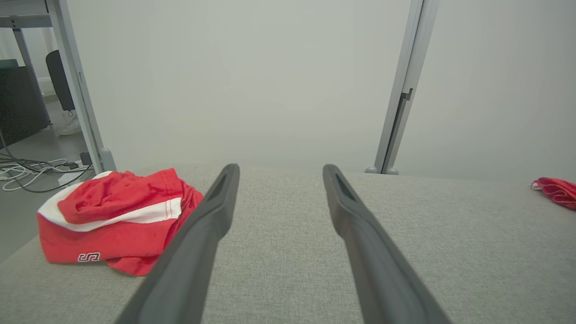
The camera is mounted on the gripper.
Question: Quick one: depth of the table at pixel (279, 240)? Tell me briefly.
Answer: In this image, the depth of the table at pixel (279, 240) is roughly 10.4 inches.

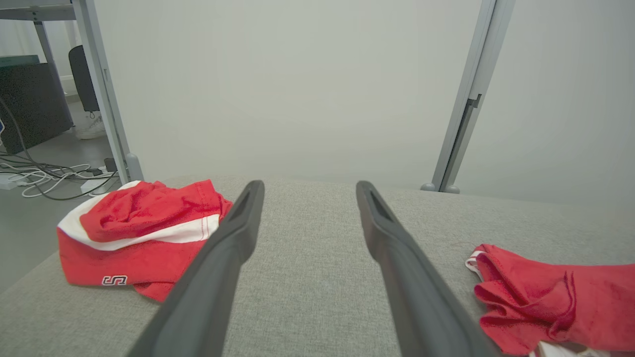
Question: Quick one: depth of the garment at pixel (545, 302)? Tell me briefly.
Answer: In this image, the depth of the garment at pixel (545, 302) is roughly 7.1 inches.

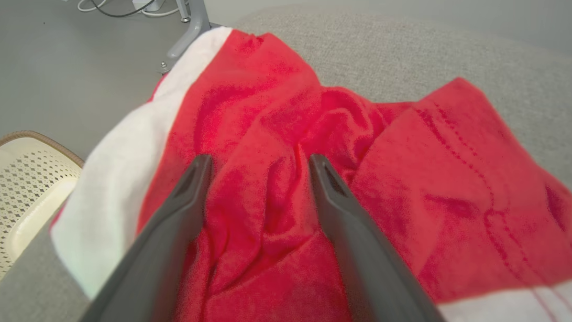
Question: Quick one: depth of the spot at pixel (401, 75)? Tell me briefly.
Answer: In this image, the depth of the spot at pixel (401, 75) is roughly 6.7 inches.

